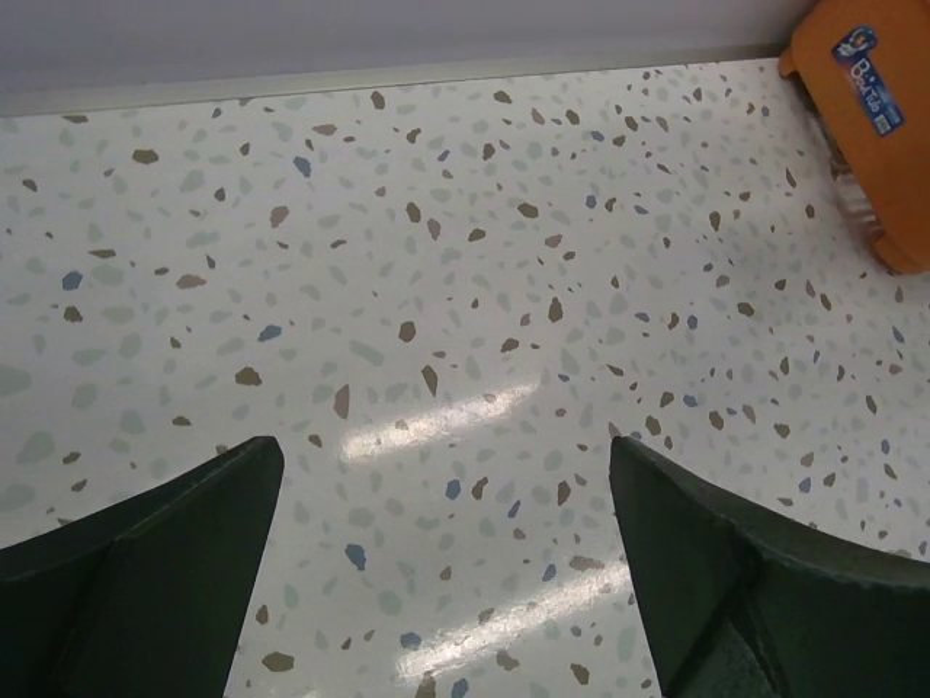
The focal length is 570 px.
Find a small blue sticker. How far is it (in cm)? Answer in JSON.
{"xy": [850, 51], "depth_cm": 61.4}
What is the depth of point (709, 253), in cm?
59.6
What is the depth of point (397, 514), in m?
0.44
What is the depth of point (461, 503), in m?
0.45
